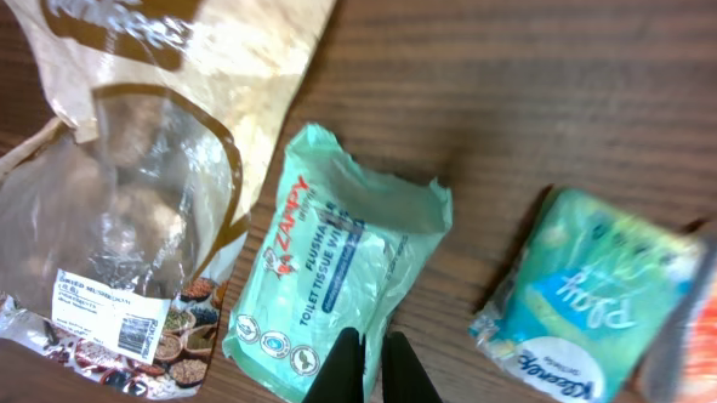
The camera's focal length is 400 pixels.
Prompt: Would shifting the gripper slightly leftward, as seen by the camera, bring it nearer to the barcode?
Response: yes

Prompt: Does nudging the packet at <360, 223> toward the left edge of the picture mean closing in on the barcode sideways?
Response: yes

